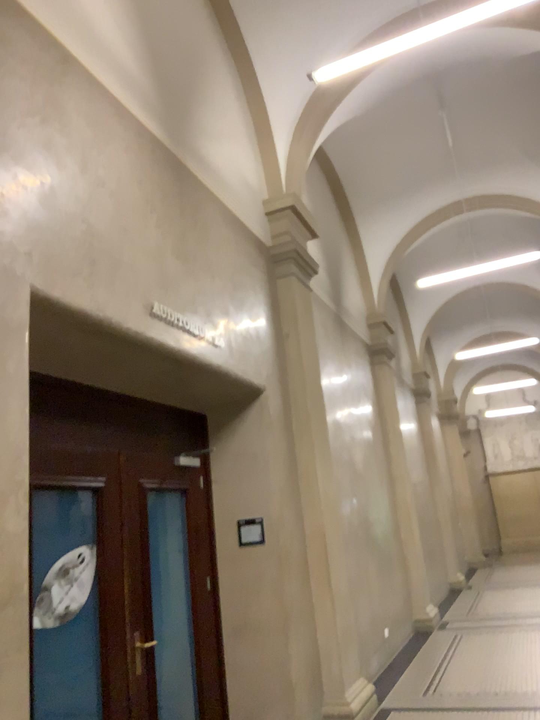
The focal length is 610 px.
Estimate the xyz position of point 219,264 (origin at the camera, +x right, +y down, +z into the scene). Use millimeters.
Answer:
(-409, -741, 4801)

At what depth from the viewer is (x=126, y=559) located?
3.74m

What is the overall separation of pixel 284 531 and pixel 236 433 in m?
0.87

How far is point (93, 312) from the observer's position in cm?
307

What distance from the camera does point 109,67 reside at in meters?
3.68

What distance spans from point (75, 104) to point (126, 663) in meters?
3.19

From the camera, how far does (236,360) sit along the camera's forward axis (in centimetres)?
469

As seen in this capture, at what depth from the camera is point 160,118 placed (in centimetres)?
426

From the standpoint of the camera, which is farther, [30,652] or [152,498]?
[152,498]

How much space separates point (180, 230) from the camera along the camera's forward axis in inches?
164

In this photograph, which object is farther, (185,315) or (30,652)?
(185,315)

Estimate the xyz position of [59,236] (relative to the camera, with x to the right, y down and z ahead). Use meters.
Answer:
(-1.02, -0.58, 2.91)

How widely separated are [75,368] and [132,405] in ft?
2.48

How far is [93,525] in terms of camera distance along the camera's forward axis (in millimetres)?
3521

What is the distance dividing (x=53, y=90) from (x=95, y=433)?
1.94 meters

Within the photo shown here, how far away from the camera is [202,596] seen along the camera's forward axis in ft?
14.4

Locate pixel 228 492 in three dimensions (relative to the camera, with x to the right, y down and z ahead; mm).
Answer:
(-345, 1071, 4844)

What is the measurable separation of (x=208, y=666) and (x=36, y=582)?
5.84ft

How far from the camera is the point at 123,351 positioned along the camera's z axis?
3479mm

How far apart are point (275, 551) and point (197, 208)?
2710mm
